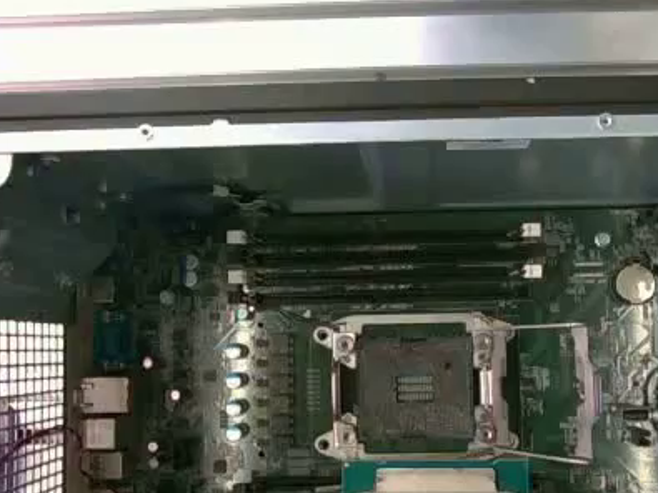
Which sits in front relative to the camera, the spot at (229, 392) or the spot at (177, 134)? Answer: spot at (177, 134)
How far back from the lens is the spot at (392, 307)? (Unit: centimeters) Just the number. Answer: 33.9
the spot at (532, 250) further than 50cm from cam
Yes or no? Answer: No
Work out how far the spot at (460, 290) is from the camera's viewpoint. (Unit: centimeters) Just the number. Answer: 33.5
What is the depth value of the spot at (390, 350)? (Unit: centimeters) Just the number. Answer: 33.4
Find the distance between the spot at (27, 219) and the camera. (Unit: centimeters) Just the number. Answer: 24.9
